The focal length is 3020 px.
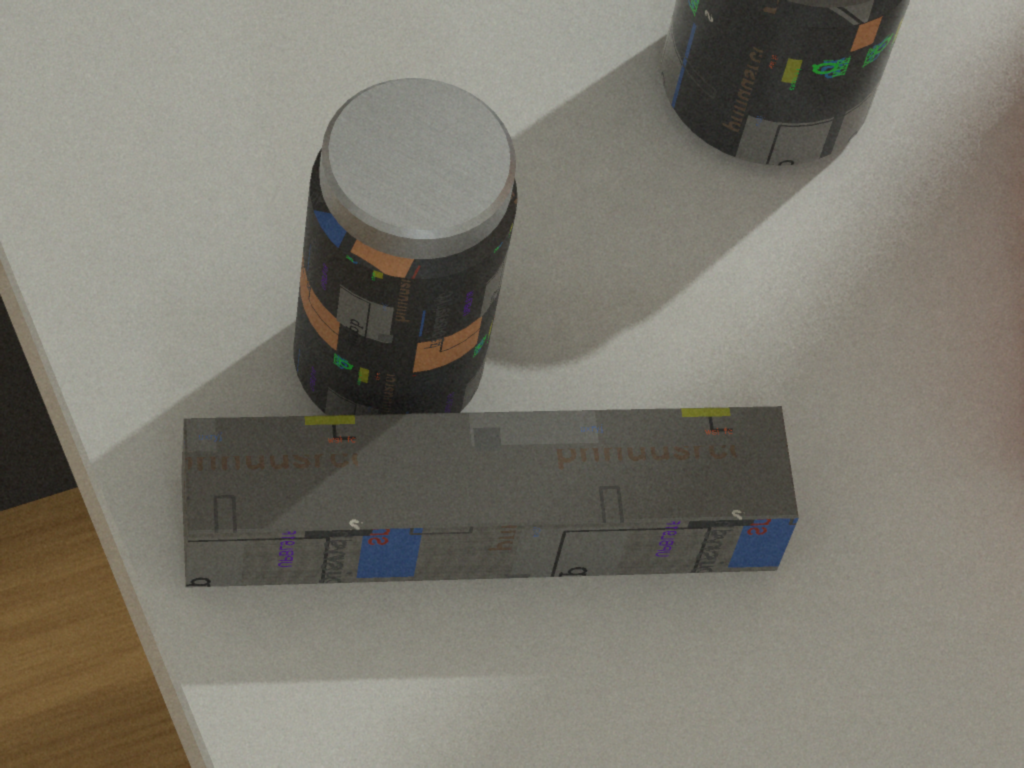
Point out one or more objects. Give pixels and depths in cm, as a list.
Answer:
- jar (404,250): 90.3 cm

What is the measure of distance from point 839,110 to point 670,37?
6.6 cm

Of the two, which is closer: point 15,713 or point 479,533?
point 479,533

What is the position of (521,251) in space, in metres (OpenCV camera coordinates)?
(0.003, -0.046, 1.045)

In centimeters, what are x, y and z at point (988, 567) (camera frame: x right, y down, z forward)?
(15.8, 6.1, 100.3)

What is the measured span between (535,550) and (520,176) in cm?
15.9

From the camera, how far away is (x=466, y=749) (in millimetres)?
948

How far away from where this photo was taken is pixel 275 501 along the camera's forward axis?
94.1 centimetres

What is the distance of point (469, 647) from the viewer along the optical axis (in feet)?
3.17

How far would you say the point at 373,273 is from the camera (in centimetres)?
91.3

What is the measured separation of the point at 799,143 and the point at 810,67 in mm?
46

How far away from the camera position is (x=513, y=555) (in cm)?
96.6

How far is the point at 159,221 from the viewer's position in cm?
103.4

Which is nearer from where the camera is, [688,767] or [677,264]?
[688,767]

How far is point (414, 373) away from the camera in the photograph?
0.96 meters

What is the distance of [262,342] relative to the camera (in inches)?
39.95

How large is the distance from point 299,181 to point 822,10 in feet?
0.63

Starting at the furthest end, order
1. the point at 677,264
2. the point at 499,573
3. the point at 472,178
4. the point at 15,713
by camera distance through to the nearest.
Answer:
the point at 15,713 → the point at 677,264 → the point at 499,573 → the point at 472,178
